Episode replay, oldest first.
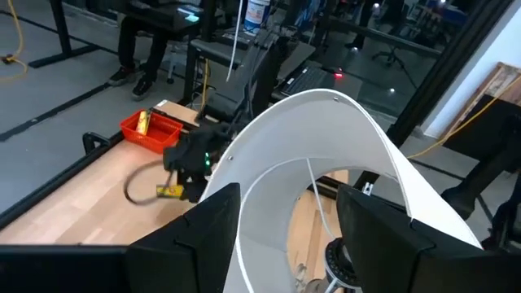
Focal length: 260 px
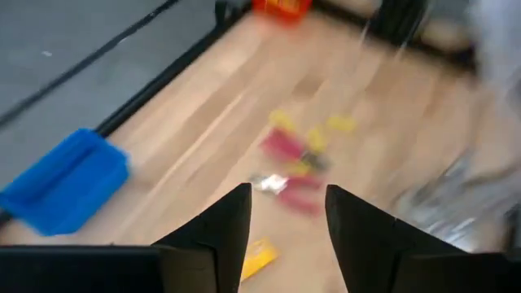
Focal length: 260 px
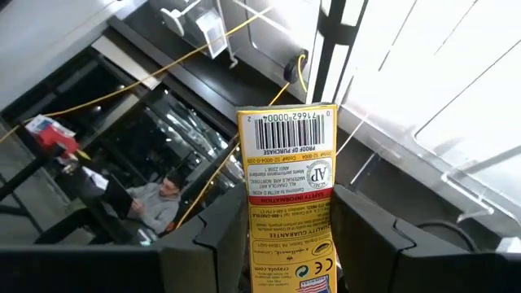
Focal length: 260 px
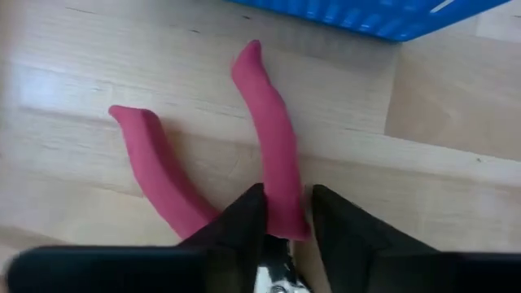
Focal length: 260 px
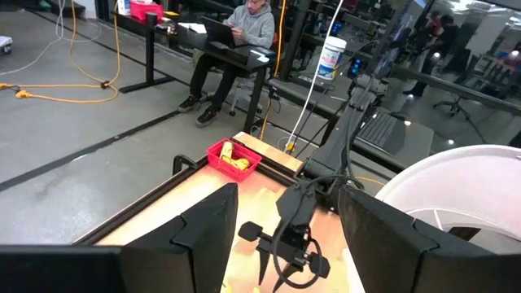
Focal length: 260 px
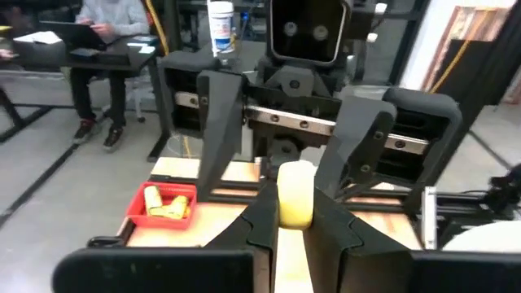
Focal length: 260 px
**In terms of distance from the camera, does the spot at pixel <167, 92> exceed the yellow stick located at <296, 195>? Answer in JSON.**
{"answer": true}

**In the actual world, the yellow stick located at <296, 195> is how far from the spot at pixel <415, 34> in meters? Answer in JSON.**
{"answer_m": 3.91}

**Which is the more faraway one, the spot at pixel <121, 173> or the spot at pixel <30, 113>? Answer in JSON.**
{"answer": "spot at pixel <30, 113>"}

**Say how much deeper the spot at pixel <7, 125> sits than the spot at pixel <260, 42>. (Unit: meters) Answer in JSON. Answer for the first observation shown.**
{"answer_m": 1.25}

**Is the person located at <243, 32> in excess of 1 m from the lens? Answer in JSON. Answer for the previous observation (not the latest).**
{"answer": true}

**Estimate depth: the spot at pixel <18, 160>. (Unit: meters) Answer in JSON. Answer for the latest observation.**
{"answer_m": 2.12}

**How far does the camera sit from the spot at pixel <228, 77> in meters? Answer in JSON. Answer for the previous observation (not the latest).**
{"answer_m": 2.71}

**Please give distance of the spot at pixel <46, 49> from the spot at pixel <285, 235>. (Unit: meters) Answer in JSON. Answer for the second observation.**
{"answer_m": 2.18}

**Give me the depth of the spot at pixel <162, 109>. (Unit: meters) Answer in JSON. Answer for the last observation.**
{"answer_m": 2.33}

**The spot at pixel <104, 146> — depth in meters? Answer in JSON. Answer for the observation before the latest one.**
{"answer_m": 2.10}

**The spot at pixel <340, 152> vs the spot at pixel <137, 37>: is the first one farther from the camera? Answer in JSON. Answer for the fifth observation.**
{"answer": false}

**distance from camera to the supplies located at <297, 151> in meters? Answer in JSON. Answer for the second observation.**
{"answer_m": 0.52}

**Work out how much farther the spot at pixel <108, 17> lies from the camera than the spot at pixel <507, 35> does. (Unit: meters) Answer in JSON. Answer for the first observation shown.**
{"answer_m": 1.14}

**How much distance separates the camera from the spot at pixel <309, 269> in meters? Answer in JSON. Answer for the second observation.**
{"answer_m": 0.42}

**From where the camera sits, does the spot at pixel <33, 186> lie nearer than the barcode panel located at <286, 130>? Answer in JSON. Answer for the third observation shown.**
{"answer": false}

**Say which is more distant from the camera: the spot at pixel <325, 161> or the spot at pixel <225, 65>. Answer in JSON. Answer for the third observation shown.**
{"answer": "spot at pixel <225, 65>"}

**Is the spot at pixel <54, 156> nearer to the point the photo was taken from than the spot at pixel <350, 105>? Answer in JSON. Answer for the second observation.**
{"answer": true}

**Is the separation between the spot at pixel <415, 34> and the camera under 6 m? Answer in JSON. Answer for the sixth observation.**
{"answer": true}

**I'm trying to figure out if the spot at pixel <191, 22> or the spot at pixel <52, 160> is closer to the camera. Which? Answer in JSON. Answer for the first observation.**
{"answer": "spot at pixel <52, 160>"}

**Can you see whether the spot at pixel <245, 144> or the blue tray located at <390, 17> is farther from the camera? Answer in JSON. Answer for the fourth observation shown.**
{"answer": "spot at pixel <245, 144>"}

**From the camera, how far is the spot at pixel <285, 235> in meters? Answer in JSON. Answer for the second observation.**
{"answer_m": 0.44}

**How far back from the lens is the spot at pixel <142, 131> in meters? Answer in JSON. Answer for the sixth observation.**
{"answer_m": 2.51}

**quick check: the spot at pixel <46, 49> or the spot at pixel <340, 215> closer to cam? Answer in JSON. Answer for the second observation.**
{"answer": "spot at pixel <340, 215>"}

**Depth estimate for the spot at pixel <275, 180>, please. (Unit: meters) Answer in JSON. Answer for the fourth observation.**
{"answer_m": 0.09}

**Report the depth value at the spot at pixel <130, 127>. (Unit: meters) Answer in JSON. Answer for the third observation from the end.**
{"answer_m": 0.10}

